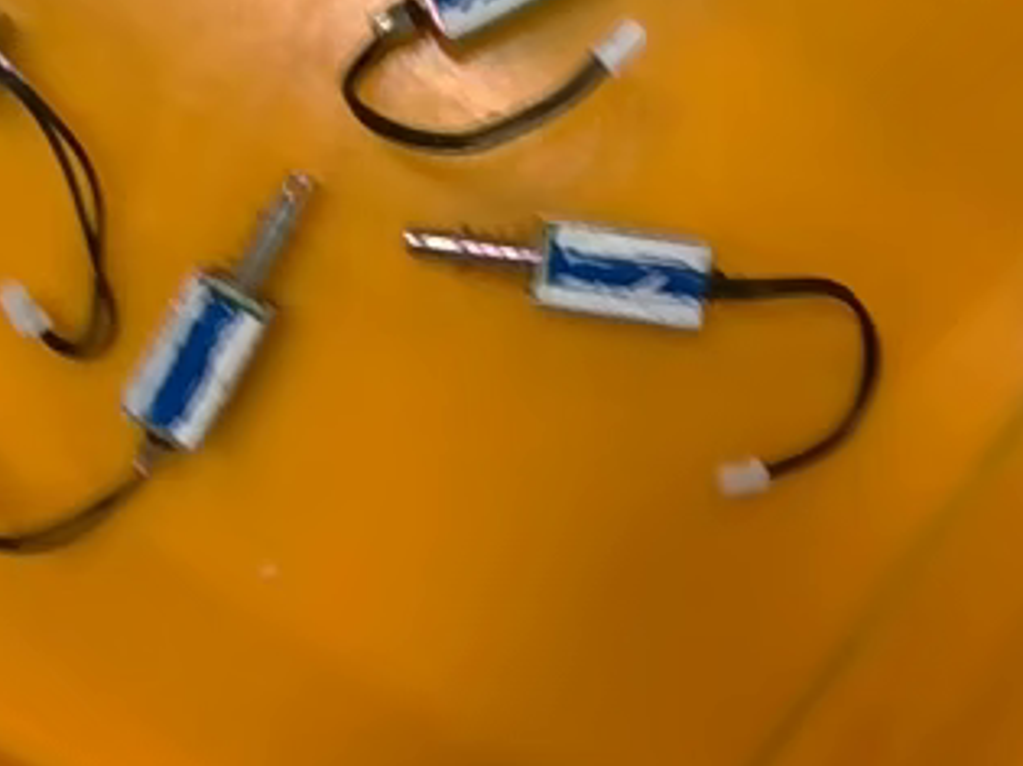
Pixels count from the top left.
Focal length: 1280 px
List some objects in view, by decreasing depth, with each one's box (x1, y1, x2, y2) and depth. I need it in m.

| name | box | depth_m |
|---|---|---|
| small blue solenoid | [123, 175, 315, 451] | 0.223 |
| small blue solenoid | [403, 221, 883, 497] | 0.220 |

